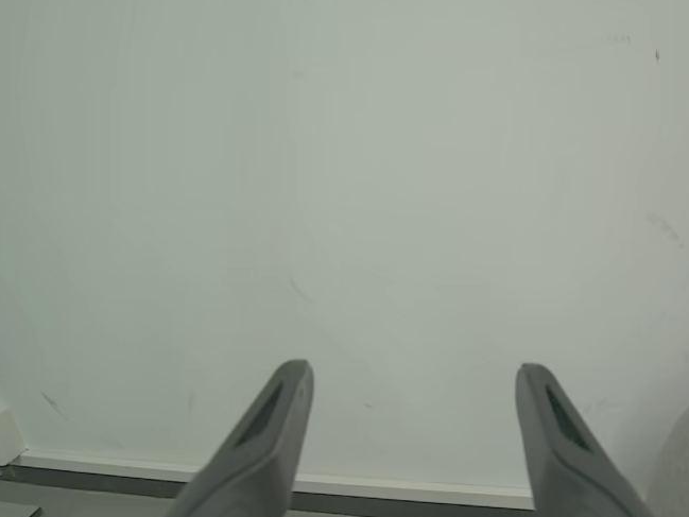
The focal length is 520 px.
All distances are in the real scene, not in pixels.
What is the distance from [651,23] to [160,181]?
556 millimetres

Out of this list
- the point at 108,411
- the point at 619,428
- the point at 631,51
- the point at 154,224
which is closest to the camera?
the point at 631,51

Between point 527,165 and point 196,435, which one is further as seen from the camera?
point 196,435

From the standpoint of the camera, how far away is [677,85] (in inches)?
18.40

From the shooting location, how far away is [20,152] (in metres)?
0.742

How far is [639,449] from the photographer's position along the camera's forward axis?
57.2cm

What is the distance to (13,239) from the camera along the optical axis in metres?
0.792

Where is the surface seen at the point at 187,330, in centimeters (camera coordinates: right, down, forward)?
(-21.5, 10.1, 74.0)

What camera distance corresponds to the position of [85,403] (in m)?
0.850

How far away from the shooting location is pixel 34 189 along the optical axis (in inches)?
29.67

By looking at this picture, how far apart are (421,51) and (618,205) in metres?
0.250

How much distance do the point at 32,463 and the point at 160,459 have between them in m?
0.253

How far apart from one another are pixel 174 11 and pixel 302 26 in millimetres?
145

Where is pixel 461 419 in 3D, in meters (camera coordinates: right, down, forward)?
(0.149, 0.209, 0.643)

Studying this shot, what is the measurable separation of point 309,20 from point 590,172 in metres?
0.322

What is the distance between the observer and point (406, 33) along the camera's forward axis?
542 millimetres

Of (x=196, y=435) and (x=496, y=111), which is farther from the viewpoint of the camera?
(x=196, y=435)

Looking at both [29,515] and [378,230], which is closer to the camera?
[378,230]

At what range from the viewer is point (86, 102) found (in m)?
0.687

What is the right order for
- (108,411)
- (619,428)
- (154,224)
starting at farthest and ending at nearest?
(108,411) > (154,224) > (619,428)

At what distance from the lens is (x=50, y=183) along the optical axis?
741 mm

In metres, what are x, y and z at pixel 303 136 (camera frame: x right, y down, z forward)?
(-0.044, -0.131, 0.607)

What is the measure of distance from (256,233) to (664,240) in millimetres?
462
